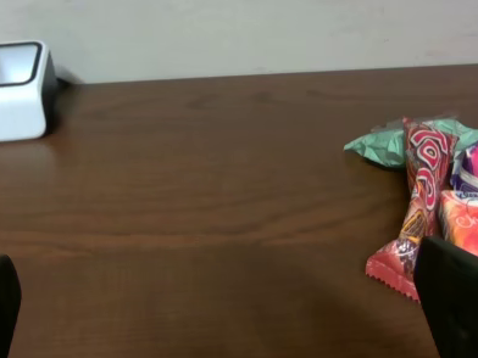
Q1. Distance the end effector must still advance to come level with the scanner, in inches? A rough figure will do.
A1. Looks like 13 in.

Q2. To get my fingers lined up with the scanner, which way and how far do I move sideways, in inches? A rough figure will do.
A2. From here, 9 in to the left.

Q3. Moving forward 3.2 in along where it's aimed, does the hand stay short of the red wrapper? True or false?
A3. True

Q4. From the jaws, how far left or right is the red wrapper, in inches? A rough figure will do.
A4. About 6 in to the right.

